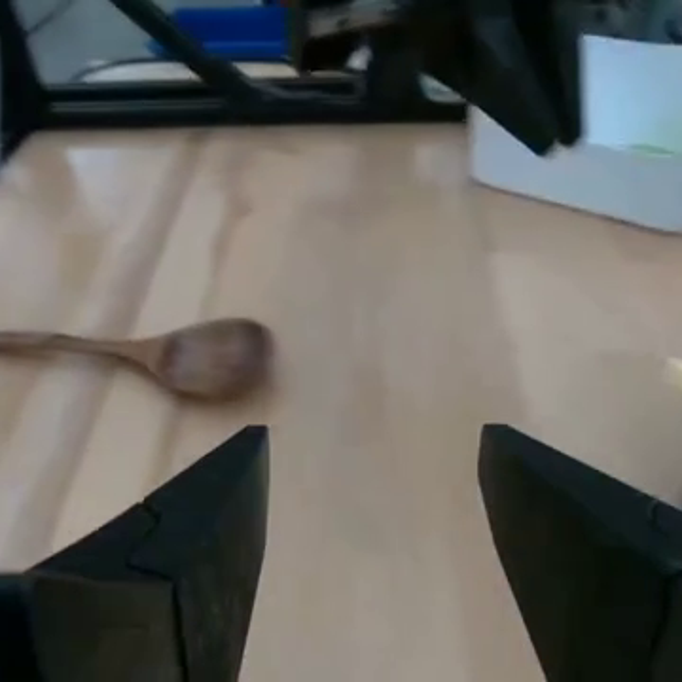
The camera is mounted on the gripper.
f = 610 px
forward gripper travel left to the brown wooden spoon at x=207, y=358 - 22.4 cm.
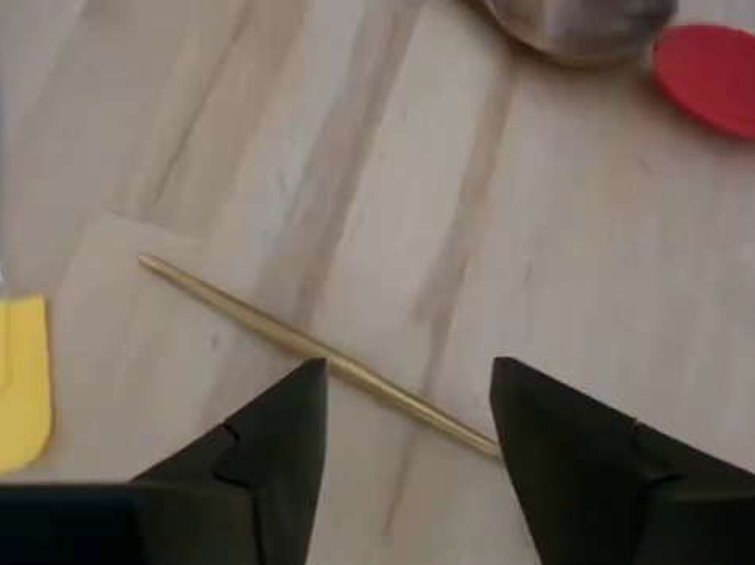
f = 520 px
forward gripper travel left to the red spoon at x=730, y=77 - 11.3 cm.
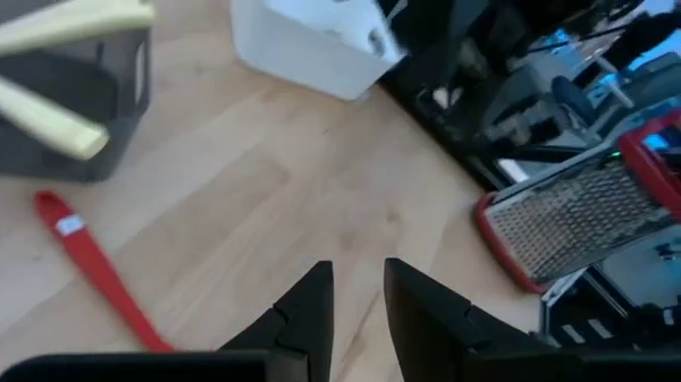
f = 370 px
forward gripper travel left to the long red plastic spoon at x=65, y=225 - 11.7 cm.
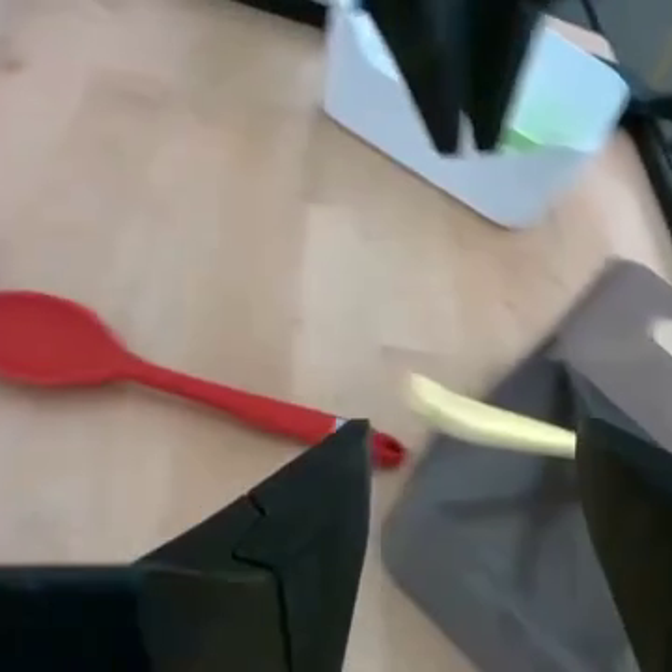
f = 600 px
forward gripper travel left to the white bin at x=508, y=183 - 31.0 cm.
